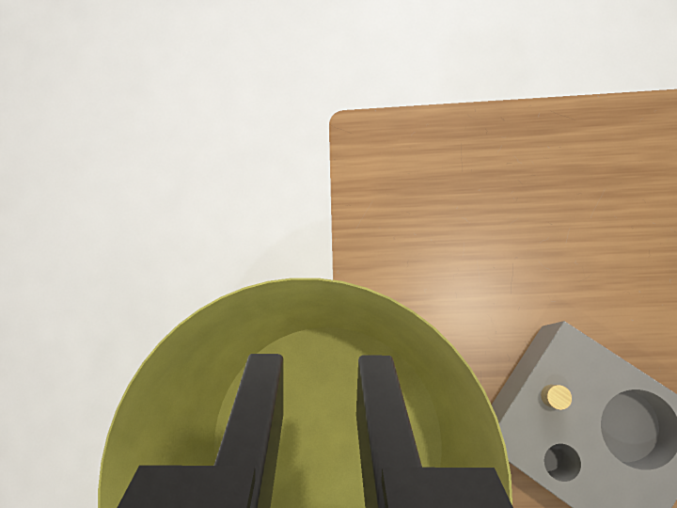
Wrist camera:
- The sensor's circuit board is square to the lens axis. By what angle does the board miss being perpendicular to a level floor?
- 77°.
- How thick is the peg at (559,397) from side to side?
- 1.5cm.
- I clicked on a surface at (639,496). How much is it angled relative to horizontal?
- 0°.
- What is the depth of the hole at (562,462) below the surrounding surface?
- 3.2cm.
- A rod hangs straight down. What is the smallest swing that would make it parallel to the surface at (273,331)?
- 12°.
